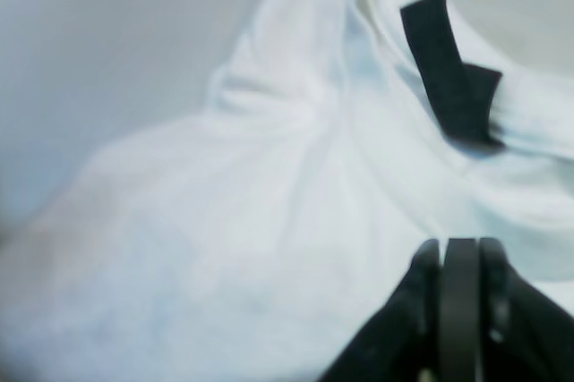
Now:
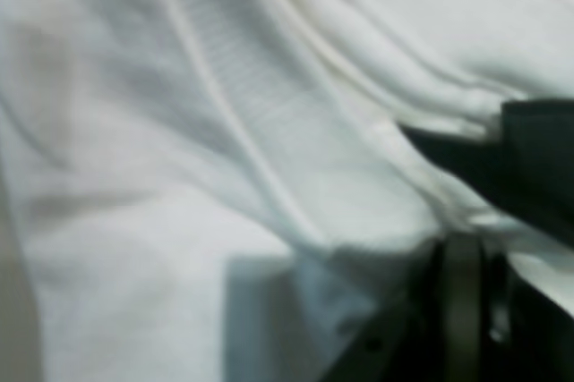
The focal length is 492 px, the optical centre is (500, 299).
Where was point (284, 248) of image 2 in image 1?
out of view
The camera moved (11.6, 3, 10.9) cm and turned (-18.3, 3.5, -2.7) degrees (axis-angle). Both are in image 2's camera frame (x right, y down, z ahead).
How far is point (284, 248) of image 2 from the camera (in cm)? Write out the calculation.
Match in image 1: out of view, so can't triangulate
Estimated depth: about 11.1 cm
